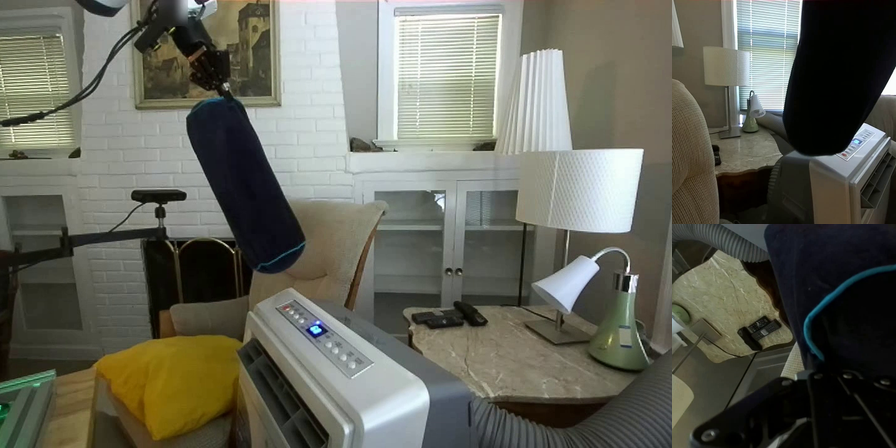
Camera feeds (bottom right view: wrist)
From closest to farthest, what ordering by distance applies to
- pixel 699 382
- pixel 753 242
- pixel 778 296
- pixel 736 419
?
pixel 736 419 → pixel 753 242 → pixel 778 296 → pixel 699 382

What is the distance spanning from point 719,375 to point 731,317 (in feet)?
1.967

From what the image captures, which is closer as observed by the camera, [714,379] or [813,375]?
[813,375]

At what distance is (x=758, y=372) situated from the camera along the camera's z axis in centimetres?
183.2

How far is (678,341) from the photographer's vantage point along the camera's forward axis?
61.13 inches

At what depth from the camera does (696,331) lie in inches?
52.20

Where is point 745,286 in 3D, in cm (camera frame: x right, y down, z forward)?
(-17.9, -22.8, 105.7)

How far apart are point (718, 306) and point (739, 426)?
1154 mm

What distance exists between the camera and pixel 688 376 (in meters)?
1.490

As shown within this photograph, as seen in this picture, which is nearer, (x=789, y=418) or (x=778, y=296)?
(x=789, y=418)

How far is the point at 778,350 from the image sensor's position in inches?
74.01

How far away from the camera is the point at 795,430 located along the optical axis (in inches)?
3.70

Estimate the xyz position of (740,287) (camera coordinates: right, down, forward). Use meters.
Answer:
(-0.204, -0.225, 1.067)

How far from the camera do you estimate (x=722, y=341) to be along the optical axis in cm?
135.8

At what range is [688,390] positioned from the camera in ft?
3.355

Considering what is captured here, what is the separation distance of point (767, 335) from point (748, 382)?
657mm

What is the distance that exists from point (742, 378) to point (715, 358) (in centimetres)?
34.3

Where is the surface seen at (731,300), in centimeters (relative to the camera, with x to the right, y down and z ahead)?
(-26.1, -17.7, 113.0)

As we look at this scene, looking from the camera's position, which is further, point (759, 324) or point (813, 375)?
point (759, 324)

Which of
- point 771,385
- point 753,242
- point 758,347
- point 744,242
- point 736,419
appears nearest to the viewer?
point 736,419

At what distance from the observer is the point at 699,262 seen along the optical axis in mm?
1736

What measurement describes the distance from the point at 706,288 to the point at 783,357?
0.908 m

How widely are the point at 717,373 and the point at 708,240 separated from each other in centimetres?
100.0
